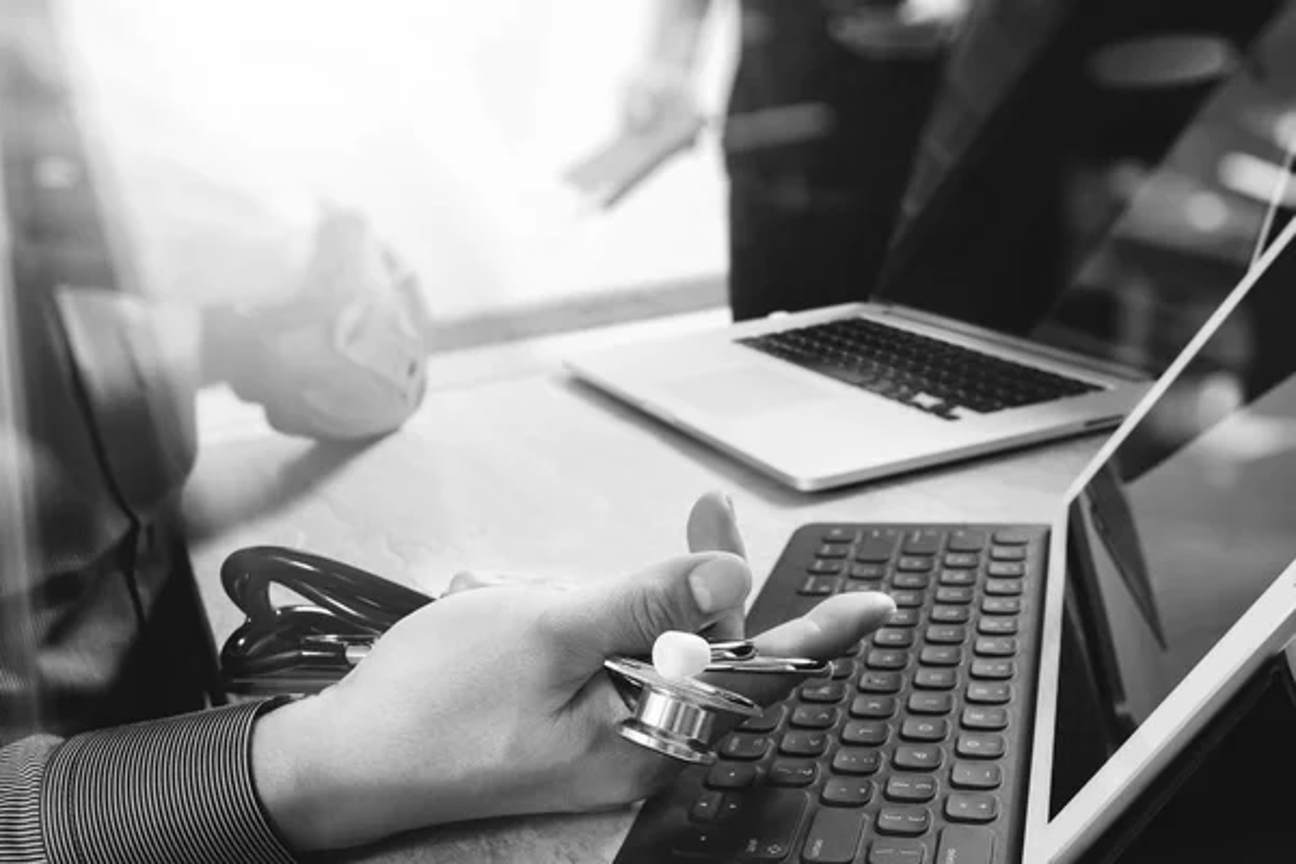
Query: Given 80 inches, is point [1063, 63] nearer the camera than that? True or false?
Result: True.
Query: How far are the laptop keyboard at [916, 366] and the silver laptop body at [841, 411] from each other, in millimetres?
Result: 95 millimetres.
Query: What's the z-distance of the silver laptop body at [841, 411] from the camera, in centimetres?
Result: 101.8 centimetres.
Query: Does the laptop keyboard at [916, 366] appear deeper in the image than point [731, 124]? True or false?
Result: False.
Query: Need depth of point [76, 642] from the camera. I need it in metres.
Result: 0.752 metres.
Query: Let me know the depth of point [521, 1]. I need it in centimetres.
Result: 138.4 centimetres.
